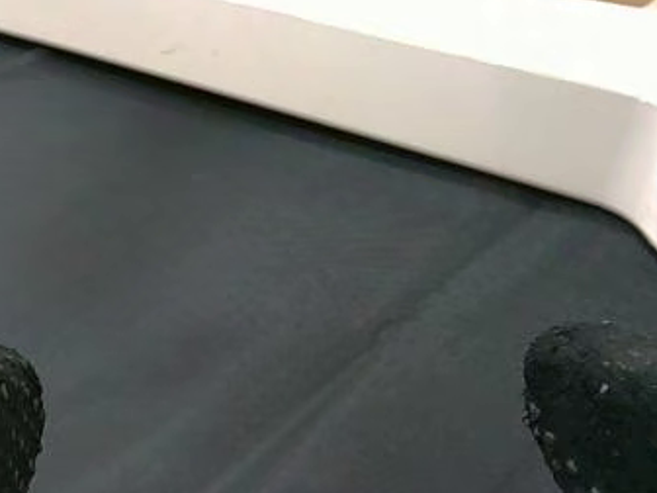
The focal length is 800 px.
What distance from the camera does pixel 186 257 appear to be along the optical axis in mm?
224

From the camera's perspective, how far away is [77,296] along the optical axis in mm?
210

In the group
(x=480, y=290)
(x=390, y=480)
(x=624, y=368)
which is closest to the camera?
(x=624, y=368)

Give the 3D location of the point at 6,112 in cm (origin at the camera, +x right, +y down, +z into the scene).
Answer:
(-12.0, -5.0, 29.1)

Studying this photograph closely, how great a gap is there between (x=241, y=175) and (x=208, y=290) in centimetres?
5.6

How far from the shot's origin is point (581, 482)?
9.1 cm

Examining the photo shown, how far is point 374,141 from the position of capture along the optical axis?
0.272 m

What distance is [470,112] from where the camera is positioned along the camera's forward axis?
0.244 metres

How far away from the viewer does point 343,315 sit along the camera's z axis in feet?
0.678

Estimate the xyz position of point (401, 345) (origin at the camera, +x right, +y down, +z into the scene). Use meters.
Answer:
(0.018, 0.024, 0.198)

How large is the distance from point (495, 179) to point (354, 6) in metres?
0.070

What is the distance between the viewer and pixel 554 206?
0.244 metres

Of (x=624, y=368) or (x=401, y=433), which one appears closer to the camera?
(x=624, y=368)

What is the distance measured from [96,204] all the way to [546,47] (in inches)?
5.49

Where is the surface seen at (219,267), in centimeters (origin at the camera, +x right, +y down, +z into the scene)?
(-3.0, 0.6, 22.1)

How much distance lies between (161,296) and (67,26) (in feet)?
0.523

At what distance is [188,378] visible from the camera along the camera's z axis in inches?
7.37

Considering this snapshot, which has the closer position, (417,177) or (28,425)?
(28,425)

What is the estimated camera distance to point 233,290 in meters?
0.213

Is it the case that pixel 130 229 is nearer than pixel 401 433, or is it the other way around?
pixel 401 433

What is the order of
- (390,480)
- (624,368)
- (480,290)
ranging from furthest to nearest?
(480,290) → (390,480) → (624,368)

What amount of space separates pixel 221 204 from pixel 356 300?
0.193 feet

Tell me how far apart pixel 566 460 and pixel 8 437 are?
64 millimetres
